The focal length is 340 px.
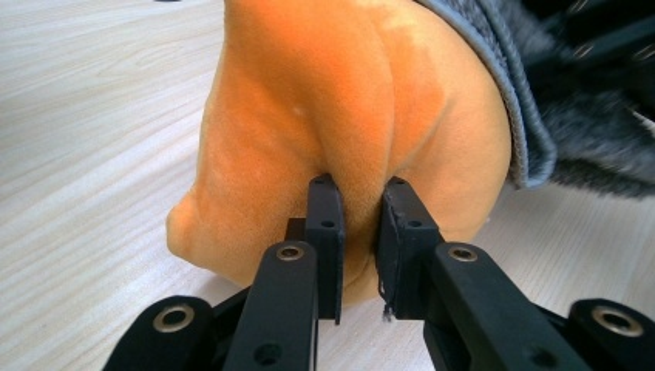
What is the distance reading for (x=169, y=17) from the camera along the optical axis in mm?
275

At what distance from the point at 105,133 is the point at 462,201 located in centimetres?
20.0

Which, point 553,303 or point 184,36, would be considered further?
point 184,36

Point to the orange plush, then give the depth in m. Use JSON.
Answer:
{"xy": [340, 116], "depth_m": 0.088}

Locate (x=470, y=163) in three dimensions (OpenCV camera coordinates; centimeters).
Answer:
(4.8, -0.8, 11.3)

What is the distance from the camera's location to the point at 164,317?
58 mm

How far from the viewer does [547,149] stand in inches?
5.87

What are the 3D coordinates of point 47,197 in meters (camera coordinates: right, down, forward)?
(-0.144, 0.006, 0.170)

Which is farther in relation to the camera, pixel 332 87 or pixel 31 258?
pixel 31 258

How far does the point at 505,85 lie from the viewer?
0.422 ft

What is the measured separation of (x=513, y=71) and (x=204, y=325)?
0.477 ft

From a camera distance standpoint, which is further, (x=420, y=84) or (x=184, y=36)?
(x=184, y=36)

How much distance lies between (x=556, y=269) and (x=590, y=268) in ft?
0.080

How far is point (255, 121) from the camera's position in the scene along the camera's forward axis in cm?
9.8

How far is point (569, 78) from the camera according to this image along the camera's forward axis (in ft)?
0.462

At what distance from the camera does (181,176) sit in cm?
19.0

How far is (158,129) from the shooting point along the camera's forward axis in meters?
0.207

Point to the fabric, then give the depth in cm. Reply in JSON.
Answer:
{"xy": [356, 232], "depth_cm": 9.8}

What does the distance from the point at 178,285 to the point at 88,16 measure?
0.774ft
